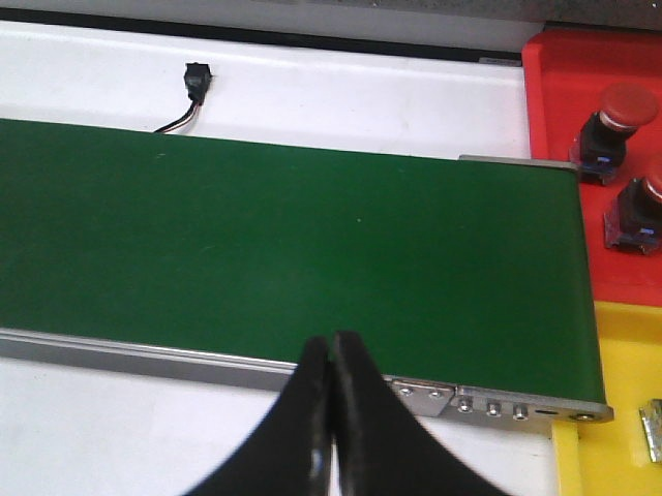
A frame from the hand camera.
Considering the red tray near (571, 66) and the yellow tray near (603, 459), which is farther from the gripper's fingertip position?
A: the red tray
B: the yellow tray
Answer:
A: the red tray
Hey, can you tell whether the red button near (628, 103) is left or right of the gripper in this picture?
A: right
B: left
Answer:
A: right
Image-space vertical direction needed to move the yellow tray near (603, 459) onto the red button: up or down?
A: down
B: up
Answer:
B: up
